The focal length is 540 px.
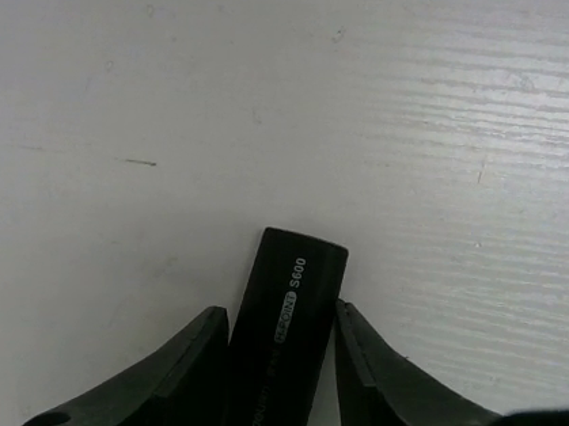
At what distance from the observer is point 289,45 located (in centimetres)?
15.3

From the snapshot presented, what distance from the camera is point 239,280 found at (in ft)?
0.513

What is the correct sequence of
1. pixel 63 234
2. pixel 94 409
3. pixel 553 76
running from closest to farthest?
pixel 94 409 → pixel 553 76 → pixel 63 234

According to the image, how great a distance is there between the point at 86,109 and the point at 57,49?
20 millimetres

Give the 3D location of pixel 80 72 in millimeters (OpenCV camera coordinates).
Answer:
(-60, -42, 163)

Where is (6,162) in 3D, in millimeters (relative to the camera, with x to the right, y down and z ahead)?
(-86, -16, 168)

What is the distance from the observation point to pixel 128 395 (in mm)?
85

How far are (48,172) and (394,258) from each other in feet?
0.350

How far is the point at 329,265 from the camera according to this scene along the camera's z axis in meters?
0.143

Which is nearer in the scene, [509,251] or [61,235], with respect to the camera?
[509,251]

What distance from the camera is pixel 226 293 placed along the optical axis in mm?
157

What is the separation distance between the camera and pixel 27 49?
166 millimetres

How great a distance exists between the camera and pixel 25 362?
168mm

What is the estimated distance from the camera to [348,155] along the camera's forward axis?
15.1 cm

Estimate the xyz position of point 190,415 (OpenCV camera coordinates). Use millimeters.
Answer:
(-17, 38, 97)

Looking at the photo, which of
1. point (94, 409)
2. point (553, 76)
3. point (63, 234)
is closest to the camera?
point (94, 409)

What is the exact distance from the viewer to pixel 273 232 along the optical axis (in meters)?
0.145

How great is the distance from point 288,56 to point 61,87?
0.069 meters

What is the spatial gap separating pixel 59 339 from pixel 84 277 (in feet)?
0.072

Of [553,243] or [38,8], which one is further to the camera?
[38,8]

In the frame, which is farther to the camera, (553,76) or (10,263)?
(10,263)

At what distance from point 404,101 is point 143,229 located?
8.4cm

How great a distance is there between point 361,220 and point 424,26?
0.055 meters
